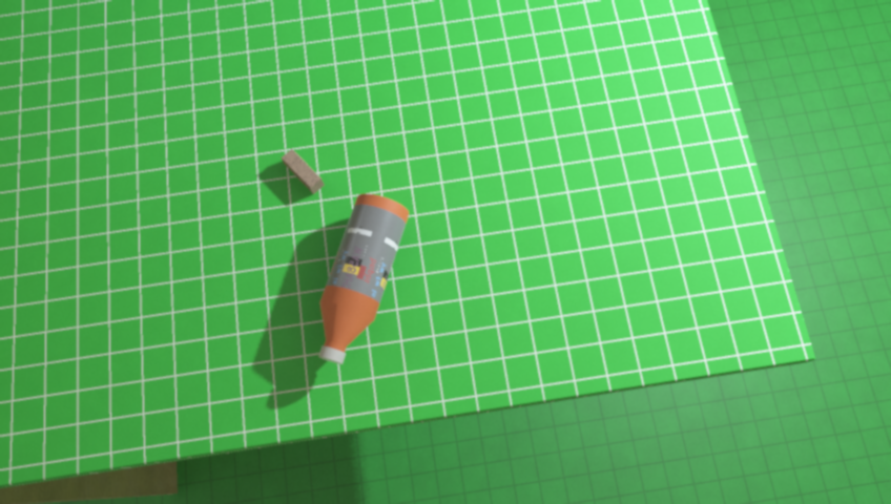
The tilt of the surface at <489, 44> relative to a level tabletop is 0 degrees.
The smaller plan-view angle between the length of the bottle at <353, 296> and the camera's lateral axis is 74 degrees.
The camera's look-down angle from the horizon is 73 degrees.
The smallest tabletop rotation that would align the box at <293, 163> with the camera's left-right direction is 46 degrees.
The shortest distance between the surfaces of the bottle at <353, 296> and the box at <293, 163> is 62 millimeters.
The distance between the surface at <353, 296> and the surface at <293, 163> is 221 millimeters.
